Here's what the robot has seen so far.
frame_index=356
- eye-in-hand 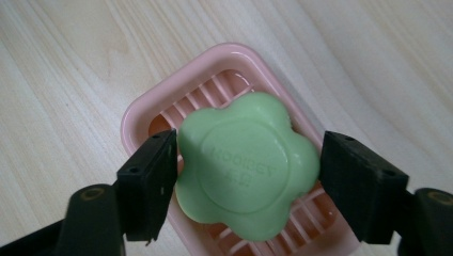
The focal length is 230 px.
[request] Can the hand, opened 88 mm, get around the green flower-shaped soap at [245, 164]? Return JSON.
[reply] {"value": true}
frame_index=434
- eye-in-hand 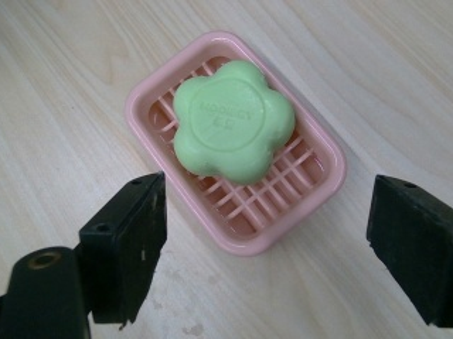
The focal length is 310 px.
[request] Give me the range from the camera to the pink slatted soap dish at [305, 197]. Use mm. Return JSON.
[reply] {"value_mm": 168}
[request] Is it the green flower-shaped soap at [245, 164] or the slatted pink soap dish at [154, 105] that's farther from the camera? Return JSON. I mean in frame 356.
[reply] {"value": "slatted pink soap dish"}
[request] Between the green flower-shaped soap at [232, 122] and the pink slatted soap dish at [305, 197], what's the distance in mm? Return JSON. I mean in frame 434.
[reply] {"value_mm": 57}
